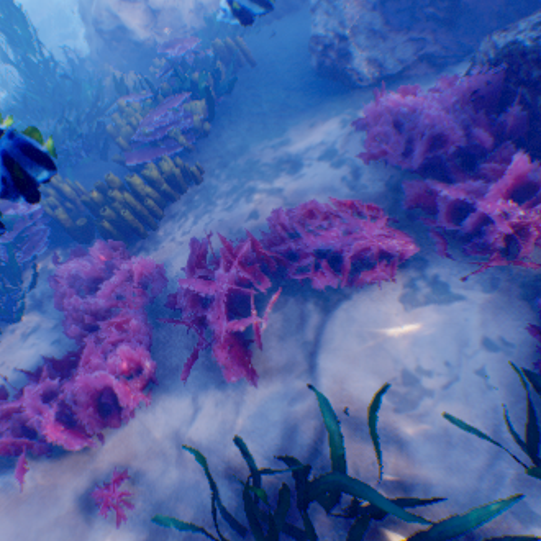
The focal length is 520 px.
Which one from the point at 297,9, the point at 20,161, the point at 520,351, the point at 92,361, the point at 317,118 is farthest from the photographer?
the point at 297,9

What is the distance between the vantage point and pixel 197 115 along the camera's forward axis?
26.1 ft

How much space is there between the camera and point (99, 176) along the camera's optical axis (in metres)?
8.71

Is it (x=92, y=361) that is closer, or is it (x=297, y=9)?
(x=92, y=361)

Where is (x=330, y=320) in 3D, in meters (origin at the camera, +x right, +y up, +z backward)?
(0.49, -0.45, -4.86)

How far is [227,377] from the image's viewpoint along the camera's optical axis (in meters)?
4.37

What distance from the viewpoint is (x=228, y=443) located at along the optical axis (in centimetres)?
433

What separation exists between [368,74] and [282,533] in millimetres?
5796

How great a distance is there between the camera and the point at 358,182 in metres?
5.88

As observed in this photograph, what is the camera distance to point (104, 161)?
9.03 m

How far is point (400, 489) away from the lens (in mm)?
3815

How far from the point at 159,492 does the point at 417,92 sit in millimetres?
4495

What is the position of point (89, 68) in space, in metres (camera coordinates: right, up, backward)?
(-5.31, 5.90, -14.53)

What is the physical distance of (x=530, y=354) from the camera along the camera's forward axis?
13.9 ft

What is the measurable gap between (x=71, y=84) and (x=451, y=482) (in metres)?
10.8

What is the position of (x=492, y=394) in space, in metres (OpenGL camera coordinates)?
(1.53, -0.88, -4.11)

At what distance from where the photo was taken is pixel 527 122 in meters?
5.20

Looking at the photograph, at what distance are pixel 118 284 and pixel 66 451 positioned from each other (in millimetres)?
1991

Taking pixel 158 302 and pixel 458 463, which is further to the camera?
pixel 158 302

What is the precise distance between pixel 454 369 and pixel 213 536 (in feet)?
7.14

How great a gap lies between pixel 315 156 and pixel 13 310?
4.34 m

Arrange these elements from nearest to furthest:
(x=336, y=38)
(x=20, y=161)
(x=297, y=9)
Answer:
(x=20, y=161)
(x=336, y=38)
(x=297, y=9)

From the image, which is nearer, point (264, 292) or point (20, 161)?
point (20, 161)
